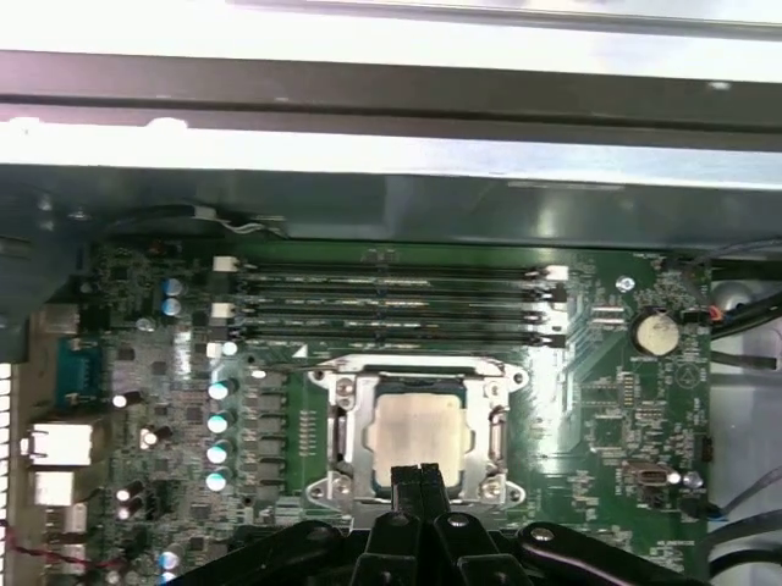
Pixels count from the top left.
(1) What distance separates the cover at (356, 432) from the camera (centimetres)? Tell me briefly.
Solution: From the viewpoint of this photo, the cover at (356, 432) is 22.2 cm away.
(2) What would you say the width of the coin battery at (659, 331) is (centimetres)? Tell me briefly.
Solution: The true width of the coin battery at (659, 331) is 2.3 cm.
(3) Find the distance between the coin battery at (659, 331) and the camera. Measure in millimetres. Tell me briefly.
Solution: Seen from the camera, the coin battery at (659, 331) lies at a depth of 229 mm.
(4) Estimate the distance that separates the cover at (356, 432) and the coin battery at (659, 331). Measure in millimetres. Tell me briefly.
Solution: Between the cover at (356, 432) and the coin battery at (659, 331), the distance is 151 mm.
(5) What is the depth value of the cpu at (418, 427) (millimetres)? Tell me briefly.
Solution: The cpu at (418, 427) appears at a camera distance of 221 mm.
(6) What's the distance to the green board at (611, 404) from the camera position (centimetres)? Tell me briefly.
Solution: The distance between the lens and the green board at (611, 404) is 23.3 cm.
